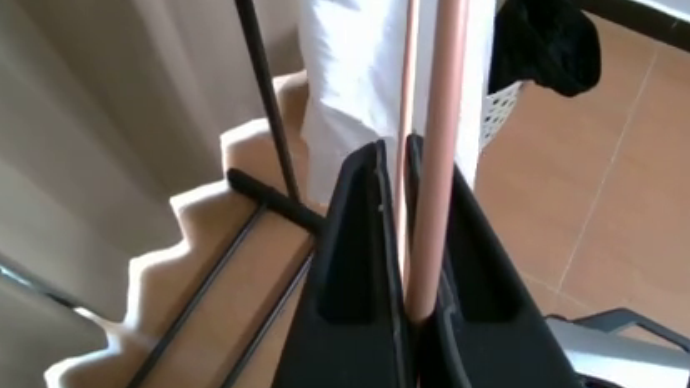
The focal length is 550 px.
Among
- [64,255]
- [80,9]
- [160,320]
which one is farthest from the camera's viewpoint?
[160,320]

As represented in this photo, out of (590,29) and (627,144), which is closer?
(590,29)

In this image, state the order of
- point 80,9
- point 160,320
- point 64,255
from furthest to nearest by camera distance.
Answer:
point 160,320 > point 64,255 > point 80,9

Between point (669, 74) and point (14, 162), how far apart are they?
1.48 m

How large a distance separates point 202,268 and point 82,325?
261 millimetres

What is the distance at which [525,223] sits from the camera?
1.23 m

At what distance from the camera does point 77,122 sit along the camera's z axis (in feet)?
2.57

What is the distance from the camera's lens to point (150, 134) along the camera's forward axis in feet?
3.15

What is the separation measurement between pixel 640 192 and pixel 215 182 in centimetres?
98.8

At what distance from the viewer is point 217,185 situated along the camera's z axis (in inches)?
50.22

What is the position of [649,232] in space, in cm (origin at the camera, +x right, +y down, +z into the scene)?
(68.2, 8.6, 120.1)

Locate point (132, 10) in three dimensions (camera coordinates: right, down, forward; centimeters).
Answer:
(-30.3, -26.2, 77.0)

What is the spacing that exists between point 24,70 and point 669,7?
1458mm

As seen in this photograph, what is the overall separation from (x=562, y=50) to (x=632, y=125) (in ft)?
1.51

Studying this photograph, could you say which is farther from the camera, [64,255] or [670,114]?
[670,114]

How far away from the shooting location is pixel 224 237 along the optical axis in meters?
1.22

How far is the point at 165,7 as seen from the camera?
0.83m

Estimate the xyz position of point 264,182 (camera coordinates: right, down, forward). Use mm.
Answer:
(-191, -29, 1287)

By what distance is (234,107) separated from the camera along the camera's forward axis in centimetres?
117.0

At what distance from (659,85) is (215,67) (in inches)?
43.96

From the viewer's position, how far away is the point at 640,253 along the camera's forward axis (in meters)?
1.18

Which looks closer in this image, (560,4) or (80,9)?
(80,9)

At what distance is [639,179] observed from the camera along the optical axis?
1264 millimetres
